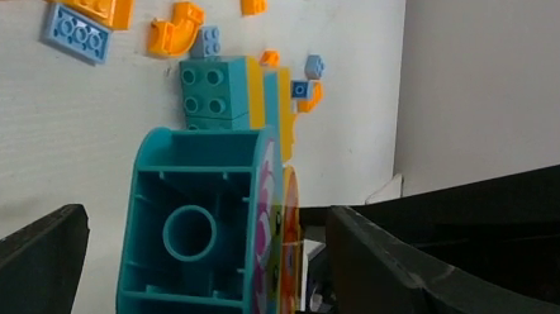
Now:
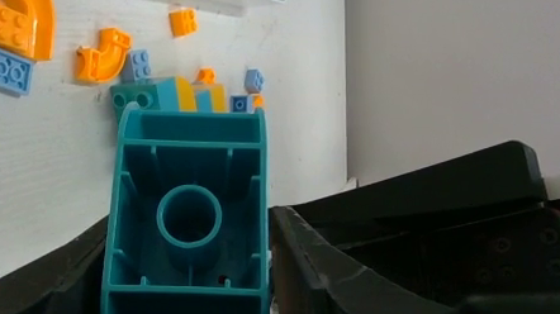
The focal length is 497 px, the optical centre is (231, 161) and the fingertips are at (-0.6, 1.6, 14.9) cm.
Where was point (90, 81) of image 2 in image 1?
[162, 54]
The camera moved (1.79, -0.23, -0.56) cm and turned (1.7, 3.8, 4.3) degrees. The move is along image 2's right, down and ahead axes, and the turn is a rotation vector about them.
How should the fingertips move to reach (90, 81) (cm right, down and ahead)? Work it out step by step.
In image 1: (162, 54)
Lens distortion: small
Without the rotation = (162, 54) rotated by (-1.7, -3.8, -4.3) degrees = (121, 75)
Disparity in x = 121 - 90 = 31 px
Pixels from centre = 121 - 231 = -110 px
Depth = (focal length * move right - pixels from centre * move ahead) / disparity = (497 * 1.79 - (-110) * (-0.56)) / 31 = (889.63 - 61.6) / 31 = 828.03 / 31 = 26.7 cm
Right of the camera = (x - centre x) * depth / focal length = (90 - 231) * 26.7 / 497 = -7.6 cm
Down from the camera = (y - centre y) * depth / focal length = (81 - 161) * 26.7 / 497 = -4.3 cm
From the fingertips = (right, down, depth) - fingertips = (-7.6, -4.3, 26.7) - (-0.6, 1.6, 14.9) = (-7.0, -5.9, 11.8) cm
Would the fingertips close on that exact spot? no
